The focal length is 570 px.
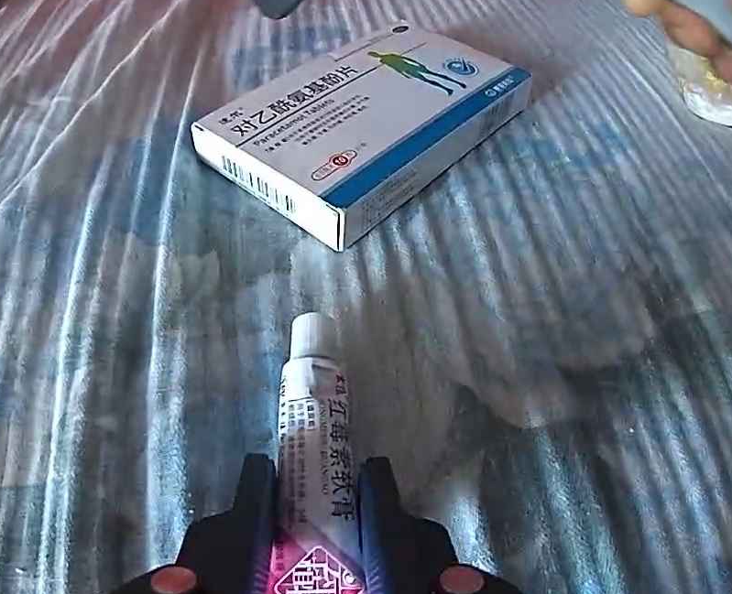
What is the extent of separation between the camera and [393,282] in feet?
0.537

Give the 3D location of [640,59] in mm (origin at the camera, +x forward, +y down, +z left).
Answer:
(277, -137, -161)

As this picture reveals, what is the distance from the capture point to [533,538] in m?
0.119

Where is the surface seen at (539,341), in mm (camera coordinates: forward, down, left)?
(154, 12, -49)

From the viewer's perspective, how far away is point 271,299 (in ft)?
0.517

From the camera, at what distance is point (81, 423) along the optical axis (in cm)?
13.0

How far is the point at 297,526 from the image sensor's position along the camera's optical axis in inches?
4.13

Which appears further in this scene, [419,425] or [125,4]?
[125,4]

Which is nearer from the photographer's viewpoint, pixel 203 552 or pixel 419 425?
pixel 203 552

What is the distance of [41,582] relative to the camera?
0.103 m

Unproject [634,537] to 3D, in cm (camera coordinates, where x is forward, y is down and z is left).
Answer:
(11.9, 5.8, -6.8)

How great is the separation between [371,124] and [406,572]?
0.144 metres

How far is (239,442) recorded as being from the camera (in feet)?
0.429

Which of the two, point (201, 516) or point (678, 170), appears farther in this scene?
point (678, 170)

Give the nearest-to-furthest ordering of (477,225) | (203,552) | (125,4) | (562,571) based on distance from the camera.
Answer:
1. (203,552)
2. (562,571)
3. (477,225)
4. (125,4)

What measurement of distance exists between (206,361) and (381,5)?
0.239 metres

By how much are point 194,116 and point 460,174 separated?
0.107 meters

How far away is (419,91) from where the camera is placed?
198mm

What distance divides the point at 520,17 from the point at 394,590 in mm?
312

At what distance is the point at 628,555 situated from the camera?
11.7cm

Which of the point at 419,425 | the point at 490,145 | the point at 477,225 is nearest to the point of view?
the point at 419,425

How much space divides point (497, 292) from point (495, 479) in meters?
0.058

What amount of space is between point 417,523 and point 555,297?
9.5 centimetres
